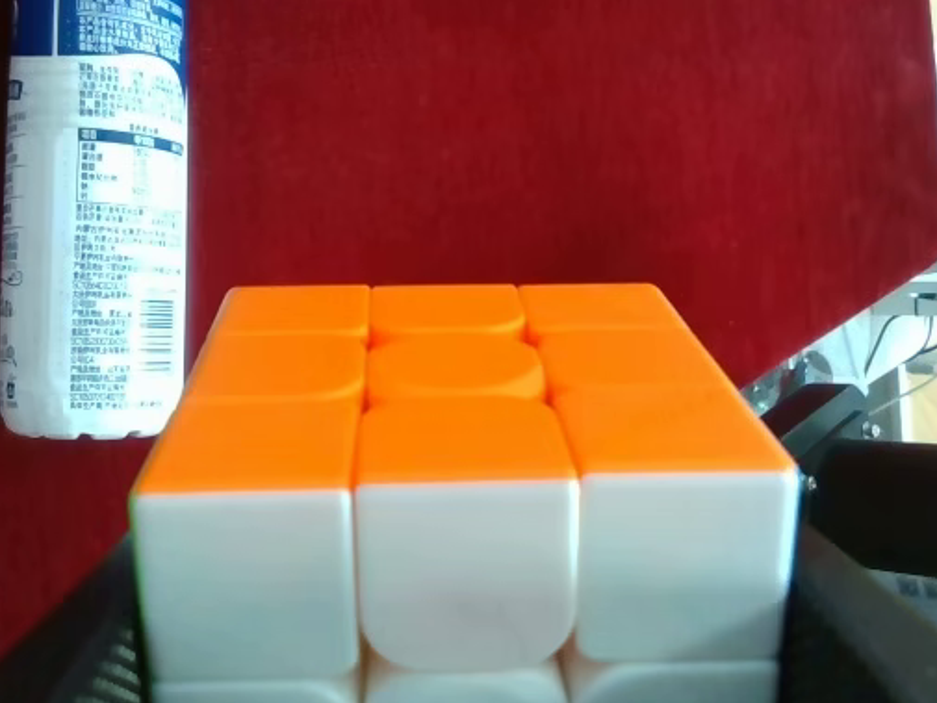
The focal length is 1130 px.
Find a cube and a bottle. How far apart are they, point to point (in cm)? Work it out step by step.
Cube: pixel (466, 524), depth ≈ 8.8 cm
Bottle: pixel (95, 169), depth ≈ 30.5 cm
Offset across the image ≈ 10.9 cm
Depth offset = 30.5 - 8.8 = 21.7 cm
Total distance = √(offset across the image² + depth offset²) = √(10.9² + 21.7²) = 24.3 cm
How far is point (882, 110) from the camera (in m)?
0.736
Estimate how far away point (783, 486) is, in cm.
9.0
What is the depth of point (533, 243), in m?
0.504
